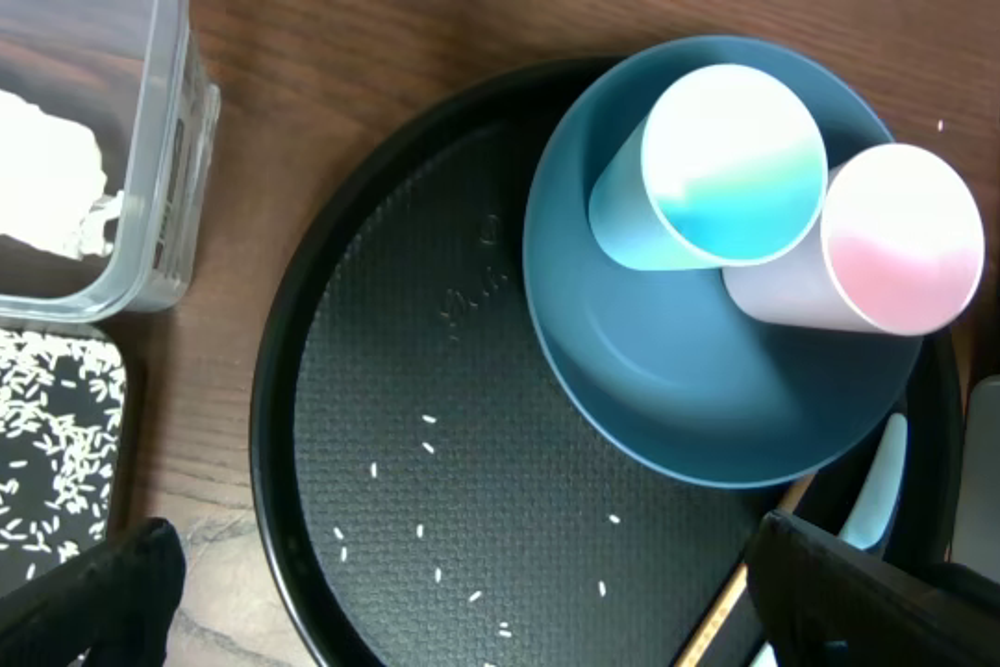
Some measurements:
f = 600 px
In the photo, does the white tissue need to be moved right or left to come in line with the stationary gripper?
Answer: Right
Toward the round black tray located at (399, 341): must the pink cup located at (880, 275) shift left or right in the frame?
Answer: Left
Is the light-blue cup located at (708, 195) to the right of the fingers? Answer yes or no.
Answer: Yes
Considering only the vertical axis of the image, is the white tissue down or up from the round black tray located at (399, 341)?
Answer: Up
